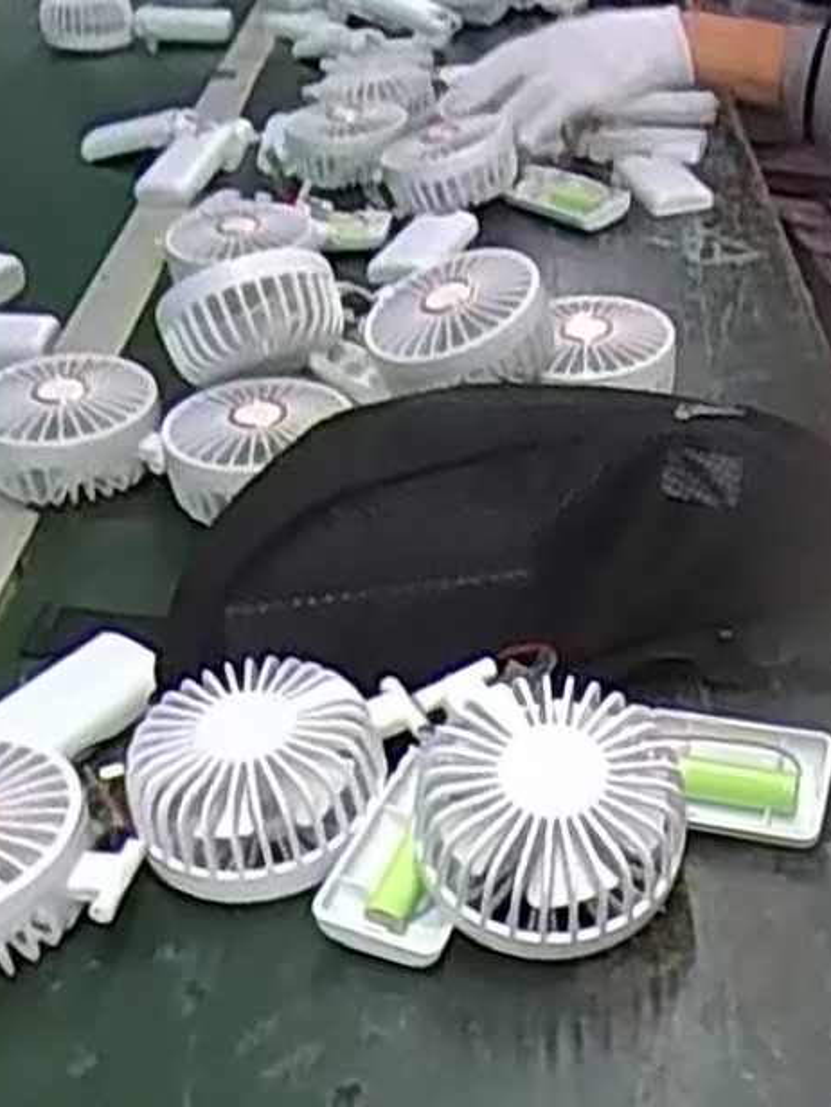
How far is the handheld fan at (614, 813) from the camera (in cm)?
47.3
